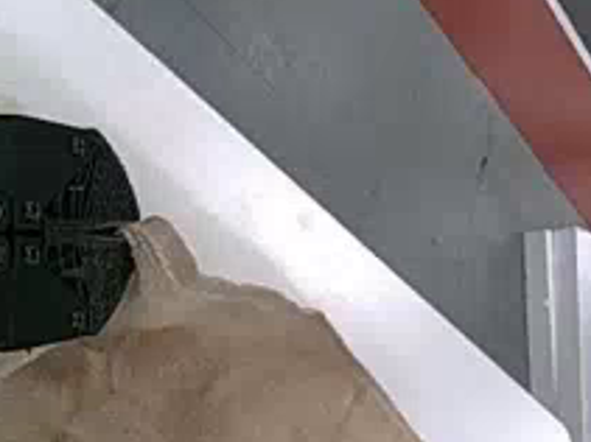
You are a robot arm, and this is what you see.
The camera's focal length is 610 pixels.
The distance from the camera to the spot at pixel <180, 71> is 1438 millimeters.
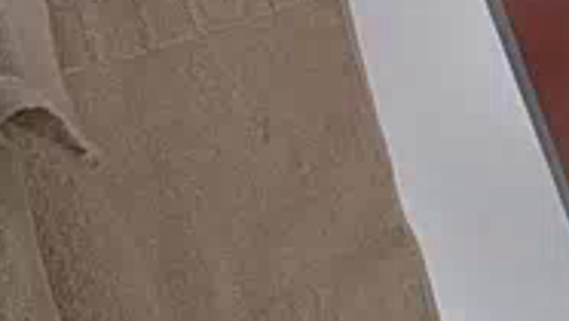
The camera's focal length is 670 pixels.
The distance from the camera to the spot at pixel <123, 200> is 306 millimeters.
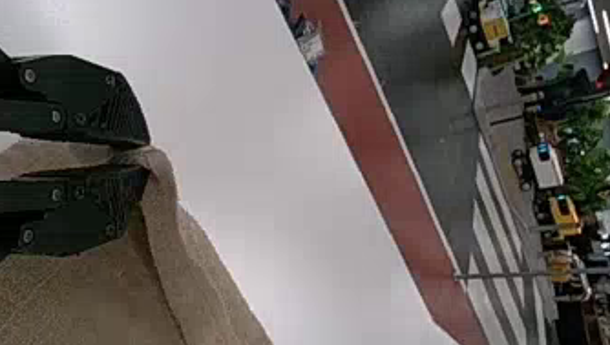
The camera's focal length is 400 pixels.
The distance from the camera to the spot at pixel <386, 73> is 3294 millimeters.
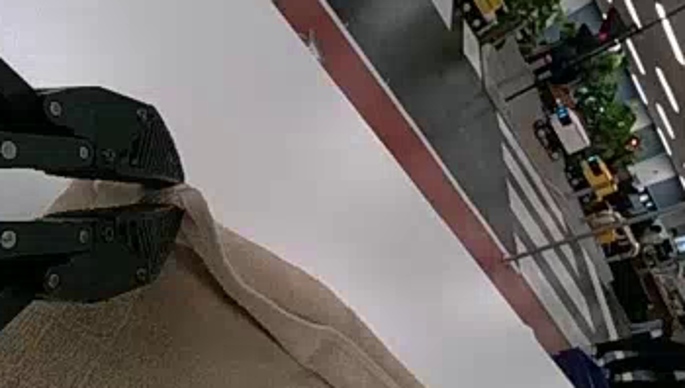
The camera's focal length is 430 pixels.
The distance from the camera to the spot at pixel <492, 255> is 3461 millimeters.
